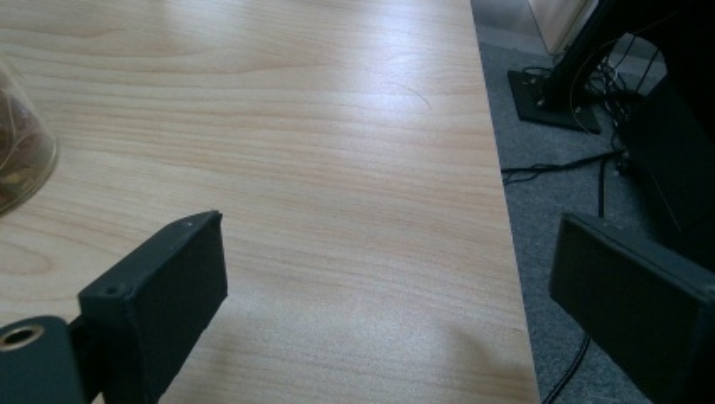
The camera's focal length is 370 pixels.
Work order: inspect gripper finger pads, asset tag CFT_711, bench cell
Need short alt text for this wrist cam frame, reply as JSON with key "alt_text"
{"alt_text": "Two dark gripper fingers over the edge of a light wood-grain table, with black cables on the grey floor beside it"}
Which lies at the greater depth: the surface at (636, 118) or the desk at (338, 169)? Answer in a sentence.
Ranking the surface at (636, 118) and the desk at (338, 169) by depth, the farther comes out as the surface at (636, 118).
Which is further off, the surface at (241, 91) or the surface at (287, 164)? Answer in a sentence.
Between the surface at (241, 91) and the surface at (287, 164), the one lying at greater depth is the surface at (241, 91).
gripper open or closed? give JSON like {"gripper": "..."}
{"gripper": "open"}
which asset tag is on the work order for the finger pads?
Asset tag CFT_711
What distance is the surface at (412, 47) from the camera at, in inches? Answer in a sentence.
Along the camera's viewing axis, the surface at (412, 47) is 8.4 inches out.
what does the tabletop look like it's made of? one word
Wood
